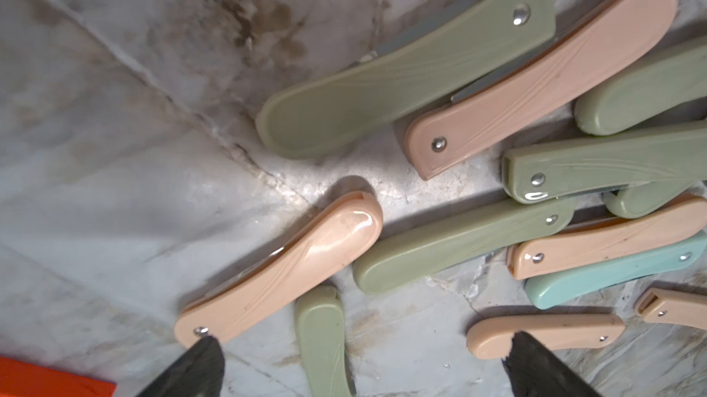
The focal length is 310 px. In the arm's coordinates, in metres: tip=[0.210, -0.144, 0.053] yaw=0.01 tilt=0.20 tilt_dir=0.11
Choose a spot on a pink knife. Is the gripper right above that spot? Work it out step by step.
Pink knife: at (278, 266)
Going straight down, the gripper lands at: (348, 269)
Gap right in the image ≈ -0.027 m
Gap up in the image ≈ 0.006 m
Image right, in the arm's axes = (cos(yaw), sin(yaw)) = (cos(0.01), sin(0.01)) = (1.000, 0.010)
Image up, in the arm's axes = (-sin(yaw), cos(yaw)) = (-0.010, 1.000)
Move = gap right × image right + gap up × image up = -0.027 × (1.000, 0.010) + 0.006 × (-0.010, 1.000) = (-0.027, 0.006) m
Goal = tip + move = (0.210, -0.144) + (-0.027, 0.006) = (0.183, -0.138) m
Distance to move = √((-0.027)² + 0.006²) = 0.028 m
Lined up (within 0.02 m)? 0.028 ≥ 0.02, so no
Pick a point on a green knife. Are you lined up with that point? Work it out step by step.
Green knife: at (326, 360)
Going straight down, the gripper lands at: (348, 269)
Gap right in the image ≈ -0.013 m
Gap up in the image ≈ -0.052 m
Image right, in the arm's axes = (cos(yaw), sin(yaw)) = (cos(0.01), sin(0.01)) = (1.000, 0.010)
Image up, in the arm's axes = (-sin(yaw), cos(yaw)) = (-0.010, 1.000)
Move = gap right × image right + gap up × image up = -0.013 × (1.000, 0.010) + (-0.052) × (-0.010, 1.000) = (-0.012, -0.052) m
Goal = tip + move = (0.210, -0.144) + (-0.012, -0.052) = (0.198, -0.196) m
Distance to move = √((-0.012)² + (-0.052)²) = 0.053 m
Lined up (within 0.02 m)? 0.053 ≥ 0.02, so no
